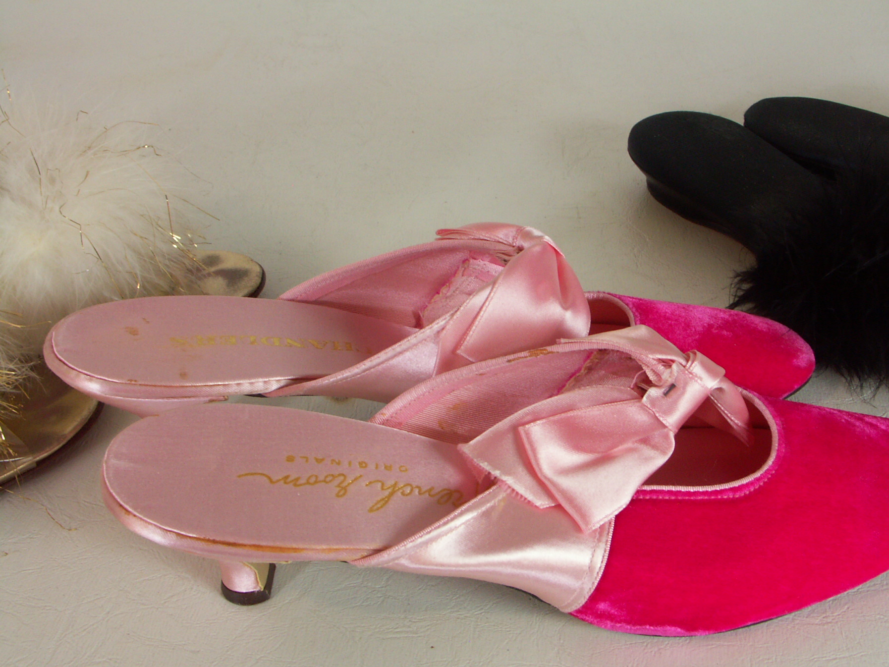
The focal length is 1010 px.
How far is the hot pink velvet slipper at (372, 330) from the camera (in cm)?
32.8
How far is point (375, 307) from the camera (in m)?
0.29
